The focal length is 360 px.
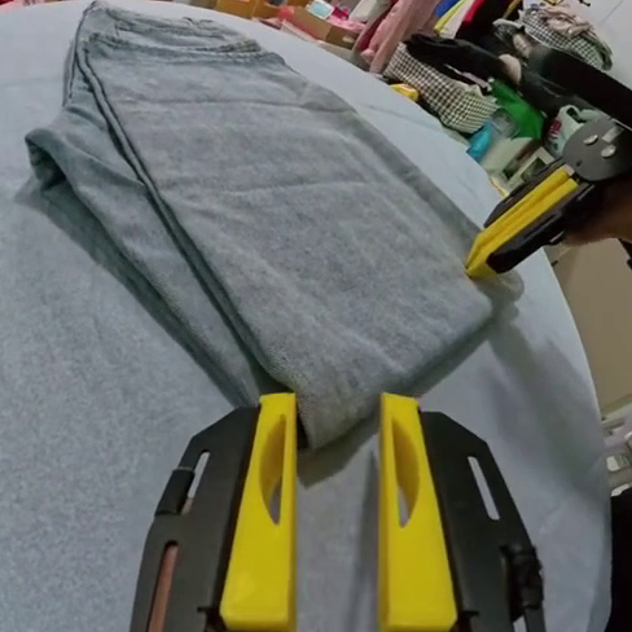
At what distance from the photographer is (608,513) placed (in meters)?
0.222

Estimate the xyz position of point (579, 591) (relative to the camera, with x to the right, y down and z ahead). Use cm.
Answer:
(18.8, 18.1, 16.4)

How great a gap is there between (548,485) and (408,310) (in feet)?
0.523

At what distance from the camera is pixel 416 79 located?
51.15 inches

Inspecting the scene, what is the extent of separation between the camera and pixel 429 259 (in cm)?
28.1

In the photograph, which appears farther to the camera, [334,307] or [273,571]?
[334,307]

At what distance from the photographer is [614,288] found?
1.529m

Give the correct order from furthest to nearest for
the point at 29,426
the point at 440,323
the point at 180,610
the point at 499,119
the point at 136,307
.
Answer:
the point at 499,119 > the point at 440,323 > the point at 136,307 > the point at 29,426 > the point at 180,610

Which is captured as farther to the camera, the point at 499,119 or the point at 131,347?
the point at 499,119

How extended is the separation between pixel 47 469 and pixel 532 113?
6.175ft

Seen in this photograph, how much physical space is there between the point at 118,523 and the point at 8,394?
7.3cm

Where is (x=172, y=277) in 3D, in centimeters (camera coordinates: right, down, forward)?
(-6.8, -2.0, 17.2)

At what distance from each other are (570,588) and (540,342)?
21.9cm

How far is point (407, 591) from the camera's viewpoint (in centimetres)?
5.5

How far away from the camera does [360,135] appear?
36.6cm

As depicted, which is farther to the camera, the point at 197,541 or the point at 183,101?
the point at 183,101

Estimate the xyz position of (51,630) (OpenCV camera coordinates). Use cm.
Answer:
(-9.7, 10.0, 7.5)

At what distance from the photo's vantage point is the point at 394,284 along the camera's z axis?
0.791 feet

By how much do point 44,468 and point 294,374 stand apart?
11.0 cm

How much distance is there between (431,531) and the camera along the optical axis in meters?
0.068

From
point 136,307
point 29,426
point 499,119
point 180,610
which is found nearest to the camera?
point 180,610

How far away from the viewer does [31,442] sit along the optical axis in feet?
0.374

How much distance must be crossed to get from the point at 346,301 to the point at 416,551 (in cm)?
15.8
